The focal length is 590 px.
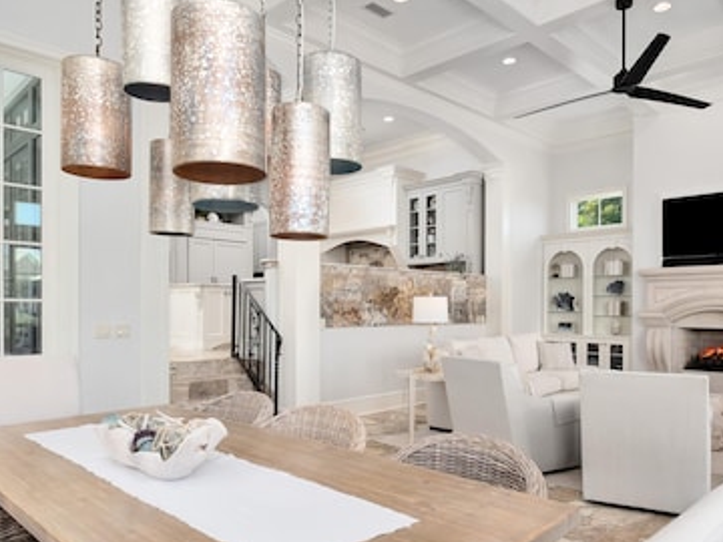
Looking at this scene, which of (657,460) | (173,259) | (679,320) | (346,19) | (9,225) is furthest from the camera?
(173,259)

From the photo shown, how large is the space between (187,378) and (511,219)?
15.0 ft

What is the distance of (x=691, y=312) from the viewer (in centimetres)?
633

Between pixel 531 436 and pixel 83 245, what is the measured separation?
315 centimetres

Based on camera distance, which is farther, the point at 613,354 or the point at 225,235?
the point at 225,235

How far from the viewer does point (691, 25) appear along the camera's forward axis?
17.5 ft

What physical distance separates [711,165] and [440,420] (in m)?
4.19

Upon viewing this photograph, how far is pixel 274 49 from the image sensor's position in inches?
195

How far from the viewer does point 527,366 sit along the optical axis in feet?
17.7

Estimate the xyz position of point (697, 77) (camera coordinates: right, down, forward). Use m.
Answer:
(3.54, -2.02, 6.20)

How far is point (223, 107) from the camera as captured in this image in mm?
1231

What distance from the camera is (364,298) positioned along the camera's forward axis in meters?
6.33

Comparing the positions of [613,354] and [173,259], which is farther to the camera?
[173,259]

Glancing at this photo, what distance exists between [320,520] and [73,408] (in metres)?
1.96

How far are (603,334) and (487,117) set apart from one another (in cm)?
313

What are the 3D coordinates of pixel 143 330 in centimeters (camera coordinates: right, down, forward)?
(-147, 41, 402)

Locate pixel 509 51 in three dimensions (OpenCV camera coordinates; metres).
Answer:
(1.42, -2.08, 5.73)

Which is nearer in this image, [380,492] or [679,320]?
[380,492]

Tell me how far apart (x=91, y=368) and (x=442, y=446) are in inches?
112

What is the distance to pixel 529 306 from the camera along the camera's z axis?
7904mm

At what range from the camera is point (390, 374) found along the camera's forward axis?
651cm

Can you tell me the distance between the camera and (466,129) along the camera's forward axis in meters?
6.97

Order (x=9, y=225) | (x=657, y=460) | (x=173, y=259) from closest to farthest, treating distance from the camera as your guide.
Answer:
(x=657, y=460)
(x=9, y=225)
(x=173, y=259)
